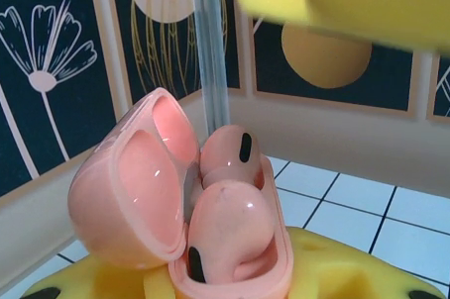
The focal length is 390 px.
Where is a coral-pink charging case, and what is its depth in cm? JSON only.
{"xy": [130, 190], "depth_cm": 6.2}
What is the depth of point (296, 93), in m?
0.81
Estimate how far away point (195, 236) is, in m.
0.07
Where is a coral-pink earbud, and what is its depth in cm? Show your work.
Location: (232, 227)
Edge pixels: (188, 232), (274, 232)
Size in pixels = 274 − 188 = 86 px
Actual size ≈ 1.4 cm
Distance = focal length × actual size / size in pixels = 390 × 1.4 / 86 = 6.3 cm
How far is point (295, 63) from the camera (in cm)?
78.8
